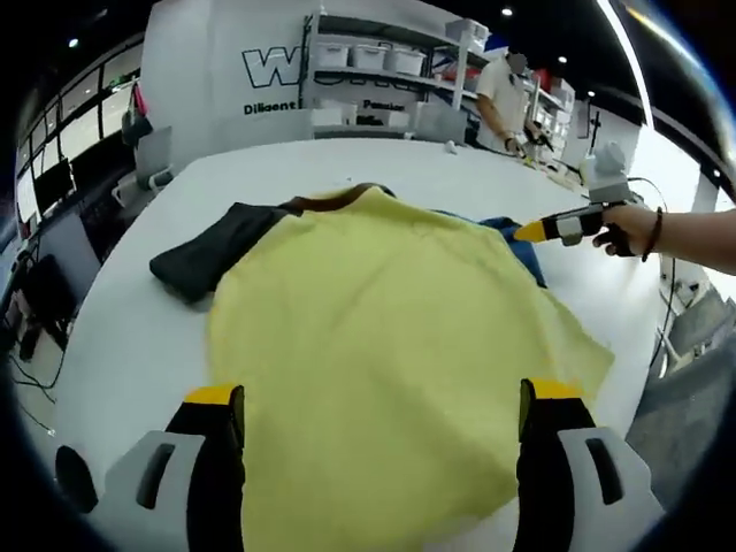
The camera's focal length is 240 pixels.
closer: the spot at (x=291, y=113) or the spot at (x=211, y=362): the spot at (x=211, y=362)
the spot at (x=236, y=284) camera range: 202 millimetres
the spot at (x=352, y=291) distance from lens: 218 millimetres
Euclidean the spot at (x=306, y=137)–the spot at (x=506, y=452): 1210 millimetres
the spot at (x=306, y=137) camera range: 968 millimetres
